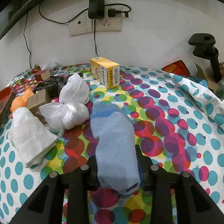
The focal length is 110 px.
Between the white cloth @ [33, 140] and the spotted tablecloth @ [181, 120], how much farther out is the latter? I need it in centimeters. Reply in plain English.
About 5.1 cm.
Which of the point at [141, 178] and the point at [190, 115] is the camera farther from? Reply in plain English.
The point at [190, 115], it's more distant.
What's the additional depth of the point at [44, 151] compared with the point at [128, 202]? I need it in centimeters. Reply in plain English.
It's 3.0 cm deeper.
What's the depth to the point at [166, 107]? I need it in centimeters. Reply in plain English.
17.6 cm from the camera.
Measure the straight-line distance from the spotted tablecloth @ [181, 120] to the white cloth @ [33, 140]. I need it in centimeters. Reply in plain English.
~22.4 cm
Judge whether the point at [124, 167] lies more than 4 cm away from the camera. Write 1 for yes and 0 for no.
1
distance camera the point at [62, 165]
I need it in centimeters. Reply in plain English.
Somewhere near 11.5 cm.
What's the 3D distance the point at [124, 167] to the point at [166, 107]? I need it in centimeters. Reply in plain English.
Somewhere around 14.7 cm.
